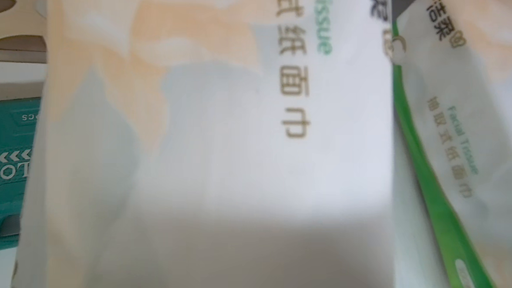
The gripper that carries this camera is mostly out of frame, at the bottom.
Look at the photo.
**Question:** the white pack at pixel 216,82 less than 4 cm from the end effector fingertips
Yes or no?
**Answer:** No.

